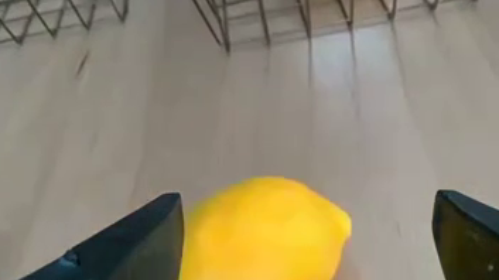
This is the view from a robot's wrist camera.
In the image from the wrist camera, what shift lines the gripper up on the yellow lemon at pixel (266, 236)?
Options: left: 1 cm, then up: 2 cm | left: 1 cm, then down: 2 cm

left: 1 cm, then down: 2 cm

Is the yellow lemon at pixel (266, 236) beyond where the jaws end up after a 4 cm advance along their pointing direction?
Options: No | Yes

No

